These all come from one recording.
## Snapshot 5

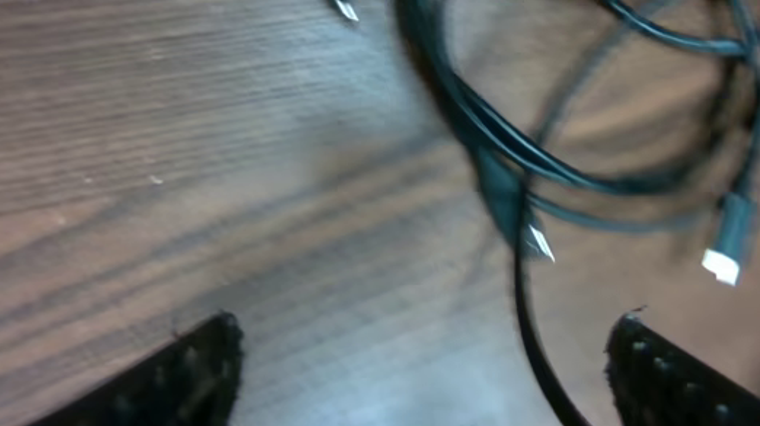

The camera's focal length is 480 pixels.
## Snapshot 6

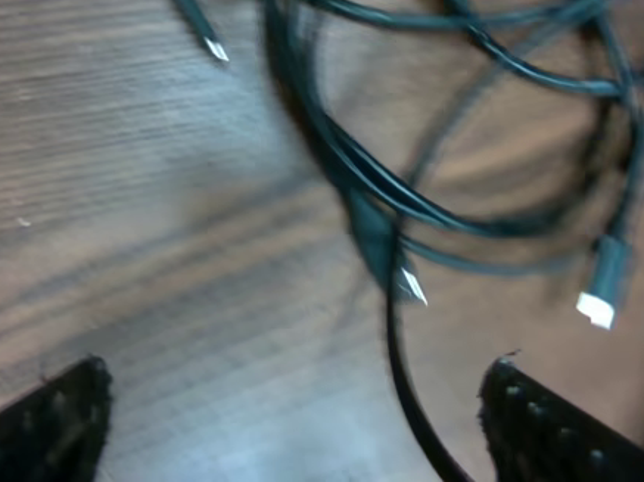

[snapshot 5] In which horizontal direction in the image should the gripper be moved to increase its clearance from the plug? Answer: left
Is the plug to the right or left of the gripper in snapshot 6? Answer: right
